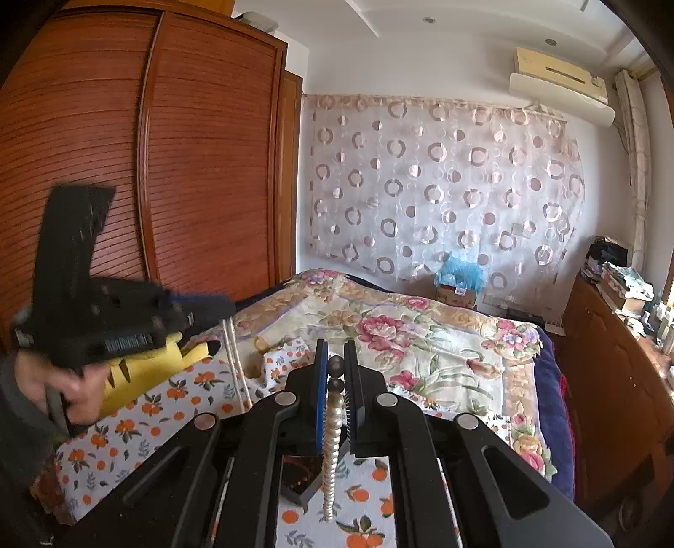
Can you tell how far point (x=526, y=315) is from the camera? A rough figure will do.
159 centimeters
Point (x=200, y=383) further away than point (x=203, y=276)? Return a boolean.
false
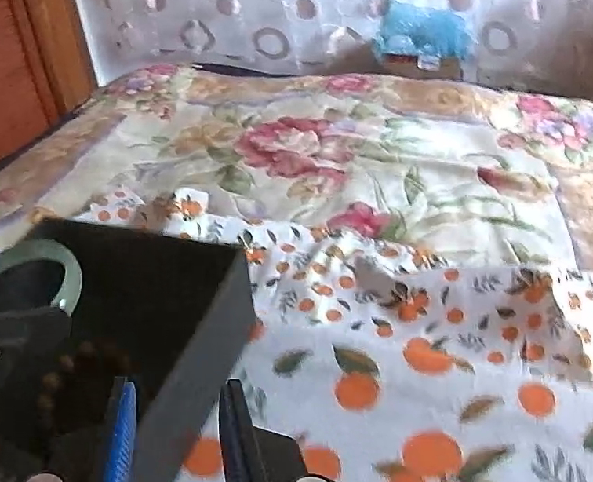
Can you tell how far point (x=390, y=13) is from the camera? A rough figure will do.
175 centimeters
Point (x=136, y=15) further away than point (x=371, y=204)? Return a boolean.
true
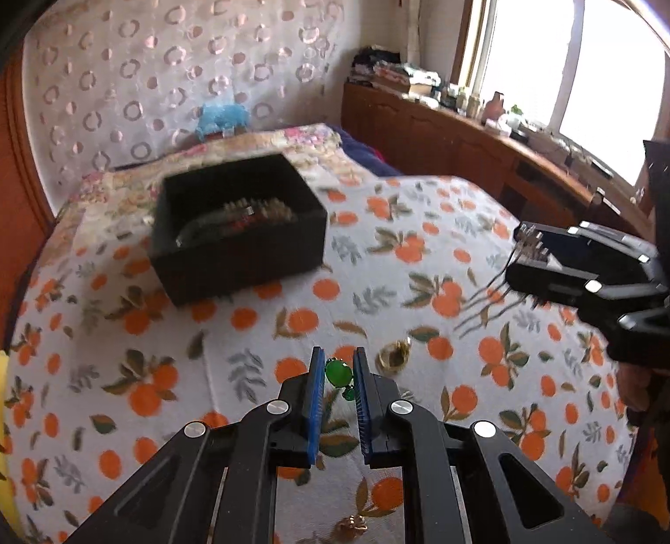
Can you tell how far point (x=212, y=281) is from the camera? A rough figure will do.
18 centimeters
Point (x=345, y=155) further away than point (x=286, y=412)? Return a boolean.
true
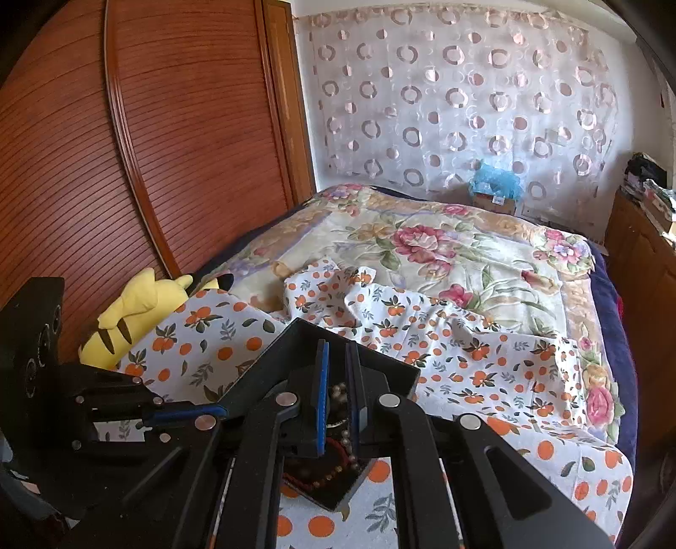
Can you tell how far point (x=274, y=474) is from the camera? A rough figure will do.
5 centimeters
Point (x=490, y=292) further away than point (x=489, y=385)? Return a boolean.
true
